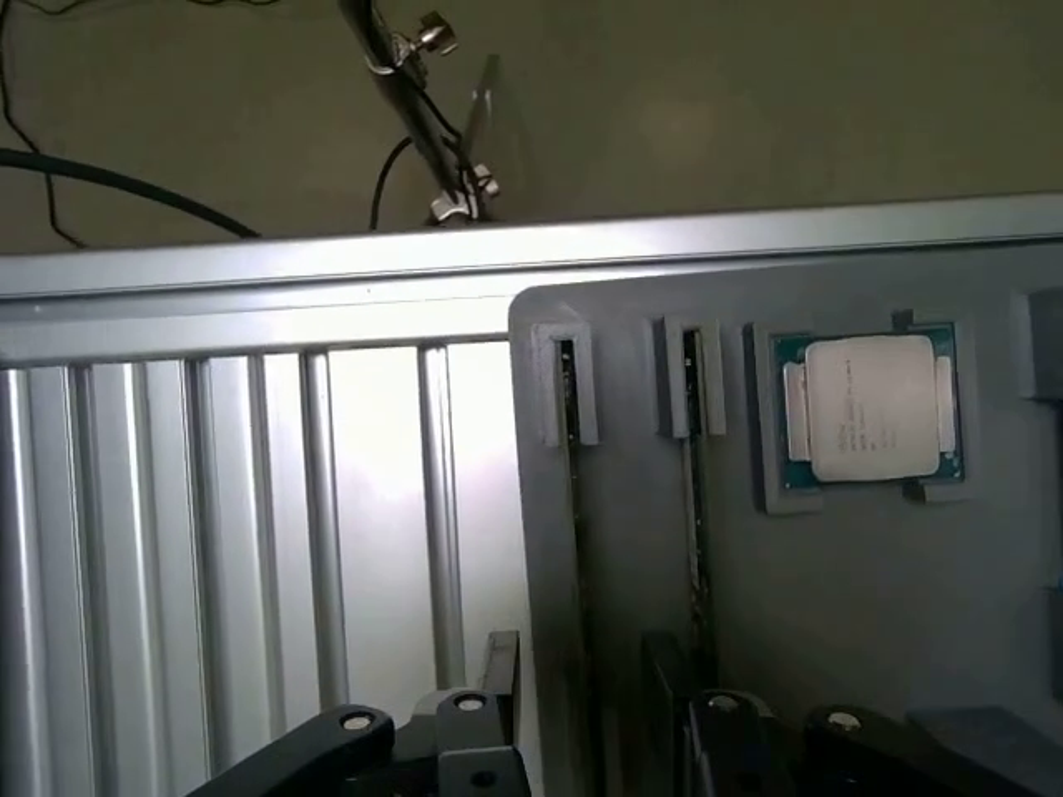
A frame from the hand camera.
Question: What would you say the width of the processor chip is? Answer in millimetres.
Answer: 39 millimeters

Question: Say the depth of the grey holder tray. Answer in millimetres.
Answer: 204 millimeters

